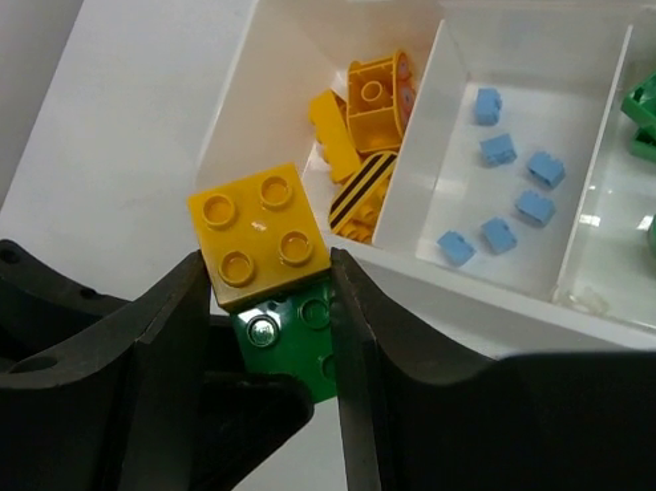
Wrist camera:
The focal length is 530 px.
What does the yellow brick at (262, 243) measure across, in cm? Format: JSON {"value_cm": 3.0}
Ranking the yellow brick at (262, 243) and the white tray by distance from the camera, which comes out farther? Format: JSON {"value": "white tray"}
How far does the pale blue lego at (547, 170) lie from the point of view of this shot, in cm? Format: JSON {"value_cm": 27.2}
